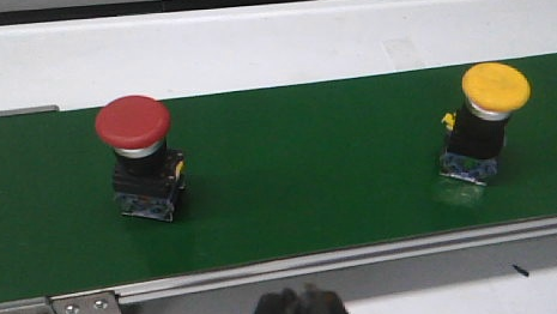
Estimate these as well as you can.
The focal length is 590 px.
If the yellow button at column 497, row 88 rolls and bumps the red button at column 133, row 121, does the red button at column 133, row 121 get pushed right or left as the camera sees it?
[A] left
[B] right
A

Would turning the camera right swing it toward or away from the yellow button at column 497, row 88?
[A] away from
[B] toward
B

